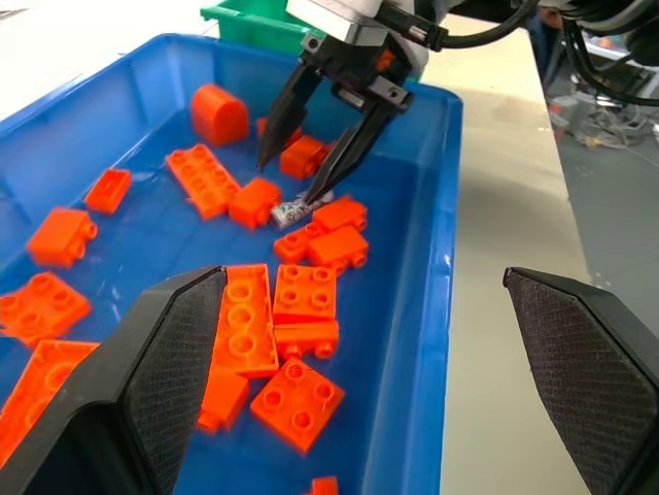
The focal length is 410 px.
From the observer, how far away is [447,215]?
0.642ft

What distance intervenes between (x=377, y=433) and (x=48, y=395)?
0.135 m

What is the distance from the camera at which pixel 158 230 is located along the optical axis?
0.239 m

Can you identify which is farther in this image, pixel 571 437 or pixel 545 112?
pixel 545 112

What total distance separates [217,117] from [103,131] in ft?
0.244

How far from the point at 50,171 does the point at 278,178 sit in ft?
0.443

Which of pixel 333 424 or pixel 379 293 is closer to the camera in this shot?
pixel 333 424

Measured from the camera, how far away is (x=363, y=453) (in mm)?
168

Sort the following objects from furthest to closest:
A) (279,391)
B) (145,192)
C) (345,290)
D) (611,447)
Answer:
(145,192) → (345,290) → (279,391) → (611,447)

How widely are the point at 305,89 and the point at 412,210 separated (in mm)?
106

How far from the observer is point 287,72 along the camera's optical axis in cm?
29.8

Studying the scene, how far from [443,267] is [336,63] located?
13.7 cm

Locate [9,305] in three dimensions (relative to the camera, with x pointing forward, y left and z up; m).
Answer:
(0.186, 0.148, -0.024)

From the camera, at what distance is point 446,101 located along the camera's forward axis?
0.280 metres

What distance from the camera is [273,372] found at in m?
0.180

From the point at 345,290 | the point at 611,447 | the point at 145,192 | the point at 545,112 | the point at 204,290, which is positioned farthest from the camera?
the point at 545,112

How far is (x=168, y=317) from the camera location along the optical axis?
0.229ft

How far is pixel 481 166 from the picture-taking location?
13.25 inches

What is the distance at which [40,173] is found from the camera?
0.714 ft

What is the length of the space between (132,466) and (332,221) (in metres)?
0.189

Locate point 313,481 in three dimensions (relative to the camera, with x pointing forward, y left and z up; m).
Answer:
(0.148, 0.006, -0.084)

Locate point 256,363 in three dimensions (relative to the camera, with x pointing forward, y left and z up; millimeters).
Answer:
(180, 32, -49)

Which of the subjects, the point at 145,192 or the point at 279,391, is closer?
the point at 279,391
